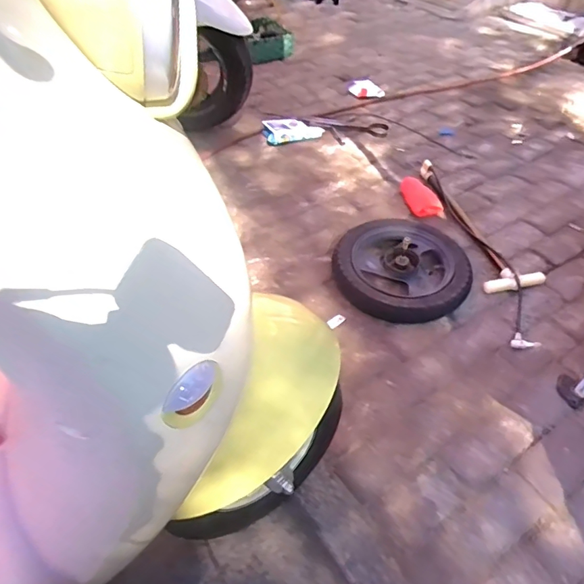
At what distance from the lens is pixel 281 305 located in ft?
2.563

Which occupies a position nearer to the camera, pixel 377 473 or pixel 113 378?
pixel 113 378

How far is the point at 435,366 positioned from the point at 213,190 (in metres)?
0.838

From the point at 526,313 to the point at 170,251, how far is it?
46.12 inches

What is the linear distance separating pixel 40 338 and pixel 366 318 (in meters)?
1.027

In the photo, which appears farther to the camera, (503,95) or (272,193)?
(503,95)

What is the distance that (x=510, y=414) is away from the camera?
105.0 cm

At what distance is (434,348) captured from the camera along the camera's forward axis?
1167 mm

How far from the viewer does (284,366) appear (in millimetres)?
626

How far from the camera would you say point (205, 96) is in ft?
5.665

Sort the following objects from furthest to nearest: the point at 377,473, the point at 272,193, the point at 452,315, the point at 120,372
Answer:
the point at 272,193 > the point at 452,315 > the point at 377,473 > the point at 120,372

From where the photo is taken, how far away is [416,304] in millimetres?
1202

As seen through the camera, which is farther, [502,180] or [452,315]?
[502,180]

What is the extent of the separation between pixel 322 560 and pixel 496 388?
1.786ft

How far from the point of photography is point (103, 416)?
0.334m

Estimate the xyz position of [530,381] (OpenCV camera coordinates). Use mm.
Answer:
(549, 206, 1113)

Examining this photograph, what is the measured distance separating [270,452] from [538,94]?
2294mm

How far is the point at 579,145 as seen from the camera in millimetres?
1916

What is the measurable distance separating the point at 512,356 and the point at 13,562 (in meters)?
1.061

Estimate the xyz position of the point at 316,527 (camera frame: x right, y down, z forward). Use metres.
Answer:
(0.044, 0.424, 0.873)

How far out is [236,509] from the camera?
805 mm

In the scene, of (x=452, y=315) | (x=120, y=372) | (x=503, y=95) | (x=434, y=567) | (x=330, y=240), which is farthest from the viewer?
(x=503, y=95)

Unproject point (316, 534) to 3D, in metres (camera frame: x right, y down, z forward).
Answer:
(0.044, 0.433, 0.865)
